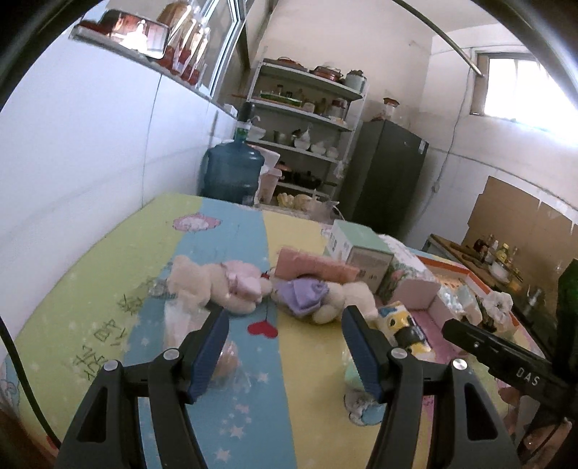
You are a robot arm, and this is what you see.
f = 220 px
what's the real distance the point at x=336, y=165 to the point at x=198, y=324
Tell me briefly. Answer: Best guess: 80.3 inches.
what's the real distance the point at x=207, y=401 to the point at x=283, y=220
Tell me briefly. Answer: Best guess: 14.8 inches.
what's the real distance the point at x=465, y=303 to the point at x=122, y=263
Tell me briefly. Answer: Best guess: 19.9 inches.
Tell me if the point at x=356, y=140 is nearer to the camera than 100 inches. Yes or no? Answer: yes
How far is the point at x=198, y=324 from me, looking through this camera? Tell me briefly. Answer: About 5.5 inches.
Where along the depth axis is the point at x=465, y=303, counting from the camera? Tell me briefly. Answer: Approximately 10.9 inches.
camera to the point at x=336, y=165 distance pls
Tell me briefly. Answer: That's 75.5 inches.
